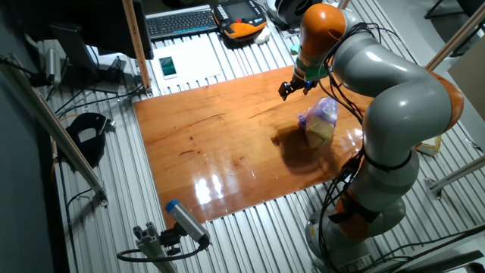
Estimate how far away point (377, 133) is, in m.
0.736
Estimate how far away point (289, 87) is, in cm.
127.9
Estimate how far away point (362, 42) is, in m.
0.858
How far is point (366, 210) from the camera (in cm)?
91.8
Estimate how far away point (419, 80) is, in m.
0.756
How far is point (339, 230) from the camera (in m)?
0.987
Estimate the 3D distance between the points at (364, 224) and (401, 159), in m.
0.250
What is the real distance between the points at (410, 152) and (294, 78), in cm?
54.0
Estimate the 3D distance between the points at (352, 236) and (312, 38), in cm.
58.0
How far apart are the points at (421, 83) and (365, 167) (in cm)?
25.5
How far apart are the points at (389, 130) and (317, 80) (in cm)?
59.1
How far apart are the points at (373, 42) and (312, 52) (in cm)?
22.4
